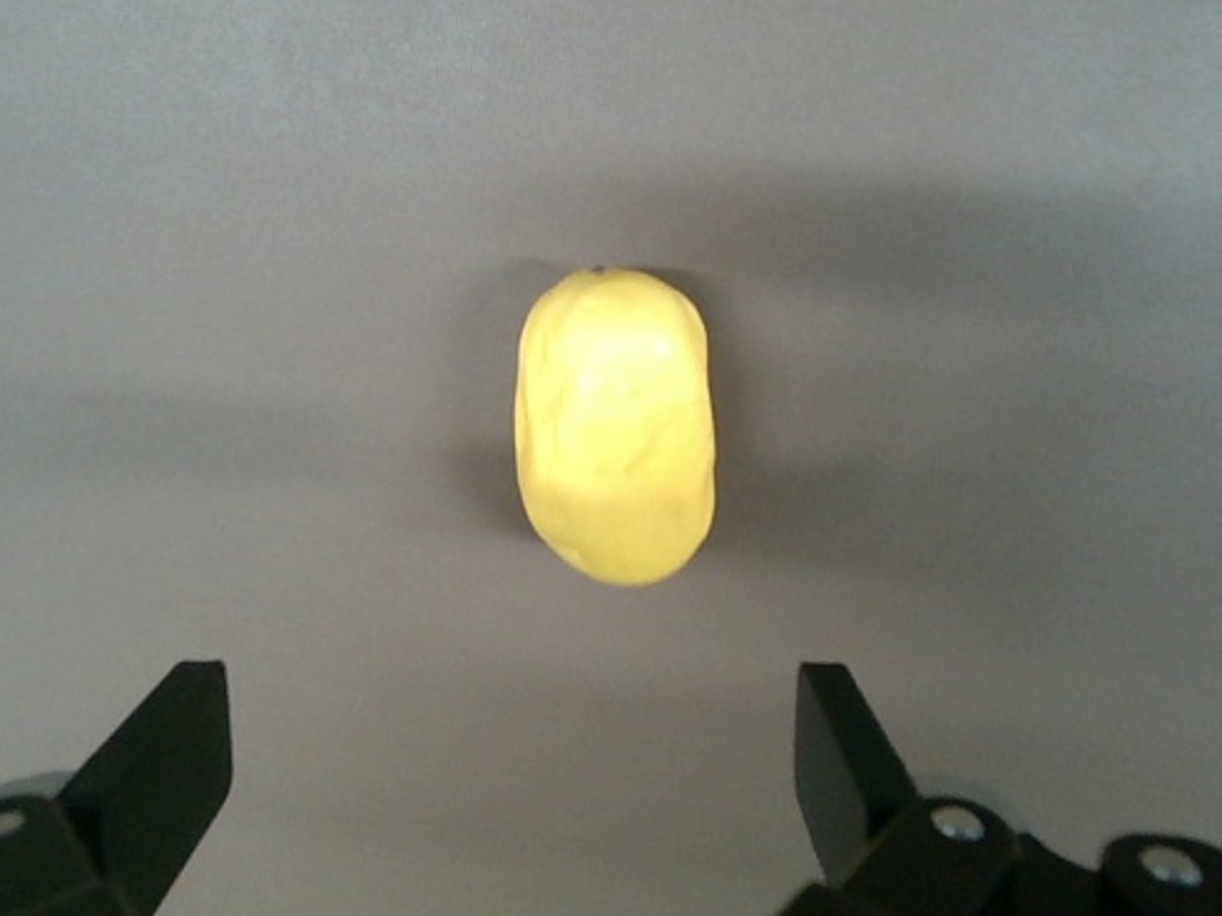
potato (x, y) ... column 618, row 424
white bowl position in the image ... Can't see any white bowl
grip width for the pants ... Not in the image
